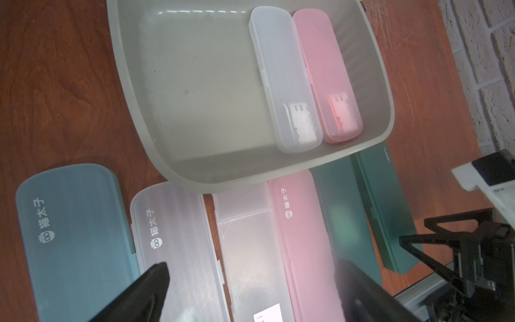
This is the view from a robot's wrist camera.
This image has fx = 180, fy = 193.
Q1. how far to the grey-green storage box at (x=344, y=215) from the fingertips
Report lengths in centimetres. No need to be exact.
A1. 22cm.

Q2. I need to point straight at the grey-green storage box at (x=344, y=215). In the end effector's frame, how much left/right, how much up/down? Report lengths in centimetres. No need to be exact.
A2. Right: 14cm, down: 10cm.

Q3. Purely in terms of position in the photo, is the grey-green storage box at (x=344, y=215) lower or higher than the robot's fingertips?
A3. Higher.

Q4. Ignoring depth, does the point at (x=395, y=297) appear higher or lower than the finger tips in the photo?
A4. Lower.

